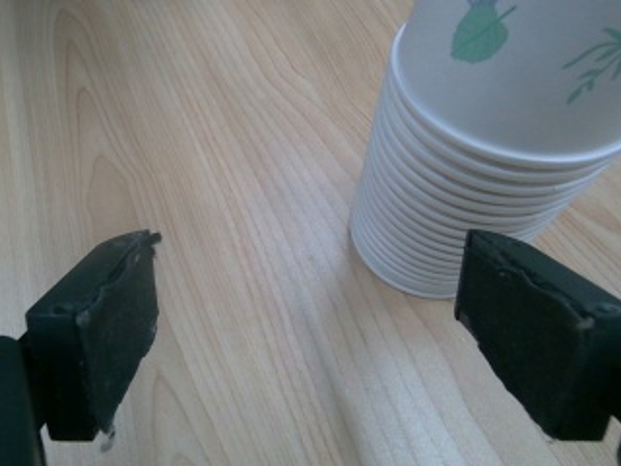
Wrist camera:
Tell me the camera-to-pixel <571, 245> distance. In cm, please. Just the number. 20.8
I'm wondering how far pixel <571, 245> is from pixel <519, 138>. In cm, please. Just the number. 12.6
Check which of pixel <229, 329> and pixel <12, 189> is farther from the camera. pixel <12, 189>
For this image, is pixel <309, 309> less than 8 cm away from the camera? No
